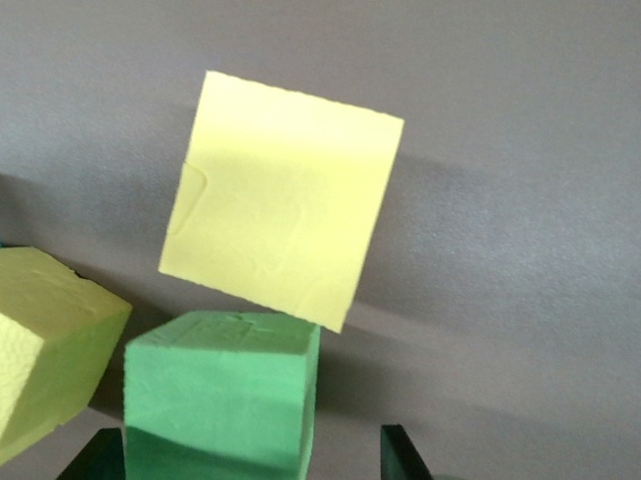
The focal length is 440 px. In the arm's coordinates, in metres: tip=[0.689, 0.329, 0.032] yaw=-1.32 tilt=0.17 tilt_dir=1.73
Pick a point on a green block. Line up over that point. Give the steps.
Green block: pixel (223, 383)
Going straight down, the gripper lands at: (252, 431)
Gap right in the image: about -0.003 m
Gap up in the image: about 0.028 m
Image right, in the arm's axes = (cos(yaw), sin(yaw)) = (cos(-1.32), sin(-1.32)) = (0.248, -0.969)
Image up, in the arm's axes = (-sin(yaw), cos(yaw)) = (0.969, 0.248)
Move = gap right * image right + gap up * image up = -0.003 * (0.248, -0.969) + 0.028 * (0.969, 0.248) = (0.026, 0.010) m
Goal = tip + move = (0.689, 0.329) + (0.026, 0.010) = (0.715, 0.339) m
Distance to move = sqrt(0.026^2 + 0.010^2) = 0.028 m
Lined up already (within 0.02 m)? 0.028 >= 0.02, so no
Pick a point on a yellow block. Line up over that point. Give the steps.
Yellow block: pixel (285, 174)
Going straight down, the gripper lands at: (252, 431)
Gap right in the image: about 0.017 m
Gap up in the image: about 0.092 m
Image right, in the arm's axes = (cos(yaw), sin(yaw)) = (cos(-1.32), sin(-1.32)) = (0.248, -0.969)
Image up, in the arm's axes = (-sin(yaw), cos(yaw)) = (0.969, 0.248)
Move = gap right * image right + gap up * image up = 0.017 * (0.248, -0.969) + 0.092 * (0.969, 0.248) = (0.093, 0.006) m
Goal = tip + move = (0.689, 0.329) + (0.093, 0.006) = (0.782, 0.335) m
Distance to move = sqrt(0.093^2 + 0.006^2) = 0.093 m
Lined up already (within 0.02 m)? 0.093 >= 0.02, so no
